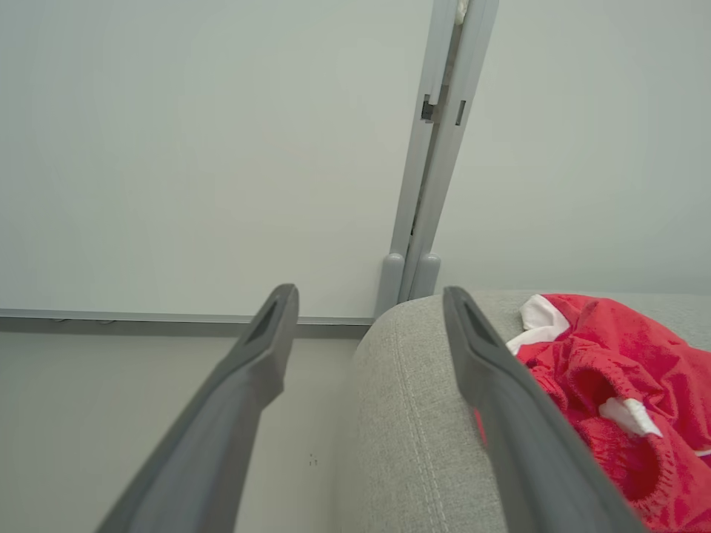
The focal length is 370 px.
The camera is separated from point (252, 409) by 8.0 centimeters.
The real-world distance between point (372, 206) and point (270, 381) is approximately 53.3 centimeters.
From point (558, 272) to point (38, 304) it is 98.2 centimeters.
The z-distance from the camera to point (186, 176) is 54.7 centimeters.
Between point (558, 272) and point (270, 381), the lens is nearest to point (270, 381).
